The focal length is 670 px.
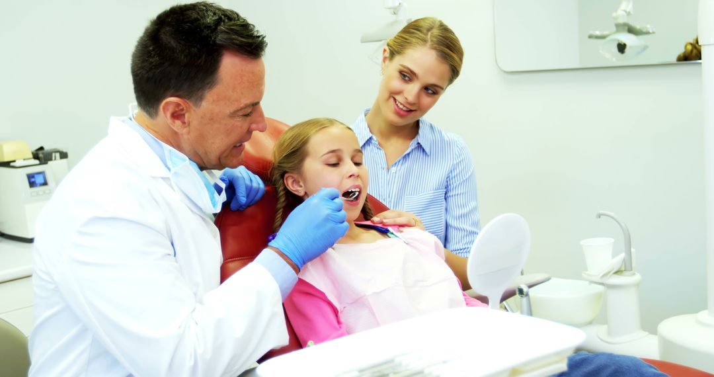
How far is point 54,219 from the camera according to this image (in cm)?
112

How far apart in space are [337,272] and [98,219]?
0.57m

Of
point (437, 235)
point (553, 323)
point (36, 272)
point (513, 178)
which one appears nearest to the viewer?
point (553, 323)

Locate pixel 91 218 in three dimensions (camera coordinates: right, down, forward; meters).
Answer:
(-0.43, 0.05, 1.09)

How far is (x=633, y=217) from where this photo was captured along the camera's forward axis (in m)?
2.26

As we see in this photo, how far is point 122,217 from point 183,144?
0.25 meters

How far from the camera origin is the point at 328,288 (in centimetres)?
148

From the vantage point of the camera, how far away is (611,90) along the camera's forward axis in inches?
87.8

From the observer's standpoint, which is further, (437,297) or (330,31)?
(330,31)

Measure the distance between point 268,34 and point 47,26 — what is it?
1.04 meters

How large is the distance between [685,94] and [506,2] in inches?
28.3

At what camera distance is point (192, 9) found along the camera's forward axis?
4.10ft

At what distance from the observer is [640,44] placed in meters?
2.12

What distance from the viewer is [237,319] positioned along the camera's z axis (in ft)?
3.65

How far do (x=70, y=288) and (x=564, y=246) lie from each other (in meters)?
1.85

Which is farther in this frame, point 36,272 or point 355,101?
point 355,101

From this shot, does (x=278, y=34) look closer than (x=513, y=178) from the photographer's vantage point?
No

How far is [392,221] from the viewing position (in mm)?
1702

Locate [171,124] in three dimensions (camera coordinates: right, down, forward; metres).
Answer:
(-0.35, -0.12, 1.27)

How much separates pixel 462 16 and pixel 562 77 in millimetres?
487

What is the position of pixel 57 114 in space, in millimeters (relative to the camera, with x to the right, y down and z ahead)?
(-1285, -317, 2857)

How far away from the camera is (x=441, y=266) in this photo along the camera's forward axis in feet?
5.40

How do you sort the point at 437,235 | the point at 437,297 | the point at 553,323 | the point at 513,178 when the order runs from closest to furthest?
the point at 553,323 < the point at 437,297 < the point at 437,235 < the point at 513,178
